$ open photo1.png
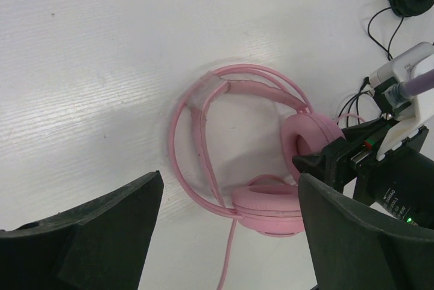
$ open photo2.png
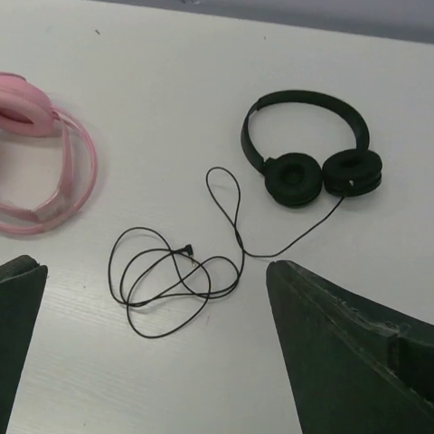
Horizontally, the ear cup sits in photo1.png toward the right.
